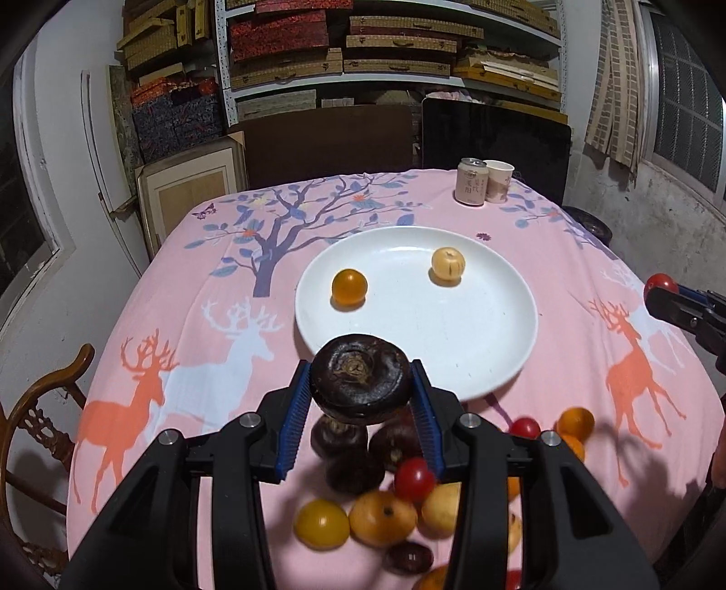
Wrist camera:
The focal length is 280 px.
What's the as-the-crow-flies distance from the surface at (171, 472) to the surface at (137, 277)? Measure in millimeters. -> 1657 mm
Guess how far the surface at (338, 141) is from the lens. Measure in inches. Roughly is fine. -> 47 in
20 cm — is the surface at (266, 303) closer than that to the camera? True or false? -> false
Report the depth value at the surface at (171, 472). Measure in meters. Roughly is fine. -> 0.05 m
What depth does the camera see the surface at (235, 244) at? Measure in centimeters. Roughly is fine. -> 43 cm
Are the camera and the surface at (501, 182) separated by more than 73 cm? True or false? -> false
